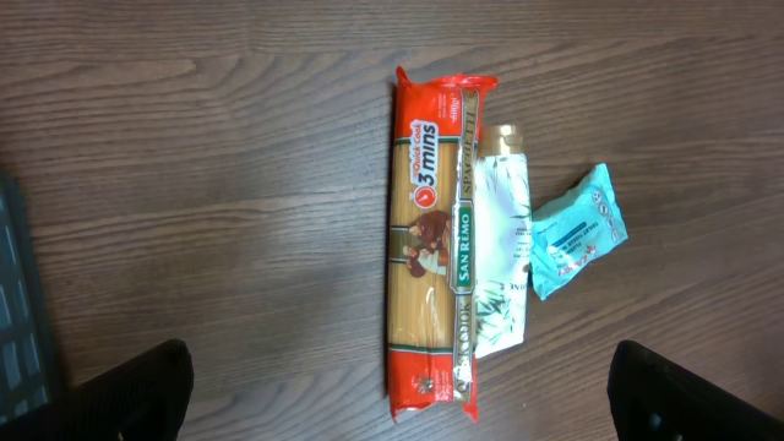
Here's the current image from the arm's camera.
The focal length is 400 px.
The alignment correction needed for the spaghetti packet at 431,369 in the tool frame is 33 mm to the right and 190 mm down.
Centering the tool tip on the mint-green packet at 578,221 calls for a sideways translation of 182 mm to the right.
The spaghetti packet at 431,369 sits 338 mm from the camera.
Looking down the gripper's axis, the fingertips are behind the mint-green packet at 578,221 by 280 mm.
